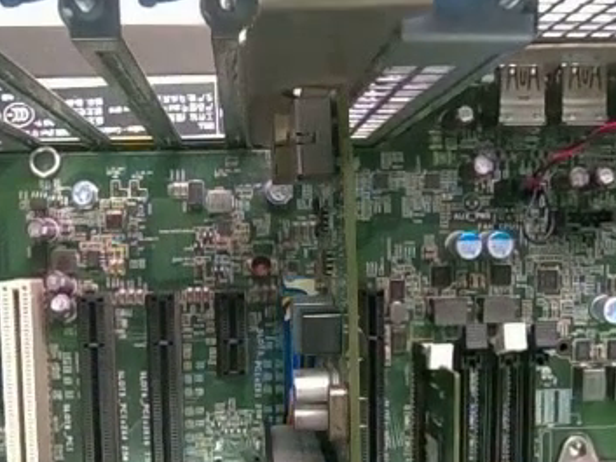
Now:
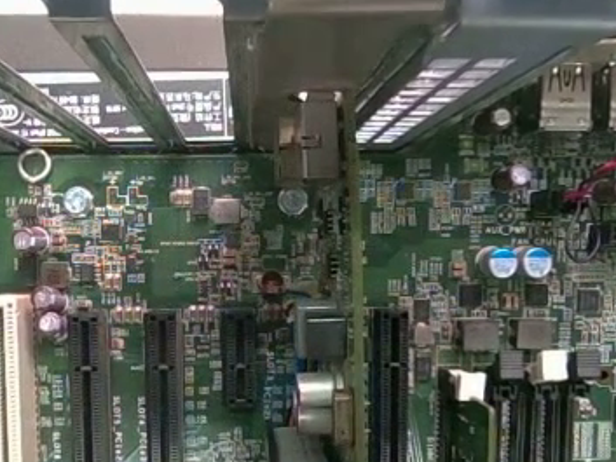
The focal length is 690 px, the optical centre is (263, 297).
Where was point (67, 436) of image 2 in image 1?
[76, 408]
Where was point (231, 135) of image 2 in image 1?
[222, 133]
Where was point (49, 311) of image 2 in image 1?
[60, 293]
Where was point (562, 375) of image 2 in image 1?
[523, 345]
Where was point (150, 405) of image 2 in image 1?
[152, 378]
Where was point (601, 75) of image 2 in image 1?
[554, 75]
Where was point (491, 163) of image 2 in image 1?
[458, 155]
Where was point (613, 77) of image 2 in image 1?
[564, 77]
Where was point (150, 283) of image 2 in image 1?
[151, 267]
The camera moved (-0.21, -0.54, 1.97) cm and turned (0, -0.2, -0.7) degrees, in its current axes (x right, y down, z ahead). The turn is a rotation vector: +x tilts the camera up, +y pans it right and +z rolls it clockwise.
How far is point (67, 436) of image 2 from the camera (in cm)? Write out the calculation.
Match in image 1: (76, 408)
Lens distortion: small
Corrected for the turn = (76, 408) rotated by (0, 0.2, 0.7) degrees = (77, 406)
Disparity in y = 406 - 436 = -30 px
Pixels from centre = 406 - 297 = 109 px
Depth = (focal length * move down - pixels from centre * move ahead) / disparity = (690 * (-0.54) - 109 * 1.97) / (-30) = (-372.6 - 214.73) / (-30) = -587.33 / (-30) = 19.6 cm
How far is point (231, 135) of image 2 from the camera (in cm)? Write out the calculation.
Match in image 1: (222, 133)
Lens distortion: small
Corrected for the turn = (222, 133) rotated by (0, 0.2, 0.7) degrees = (226, 133)
Disparity in x = 226 - 231 = -5 px, too small to triangulate
Depth by eye ≈ 16.7 cm
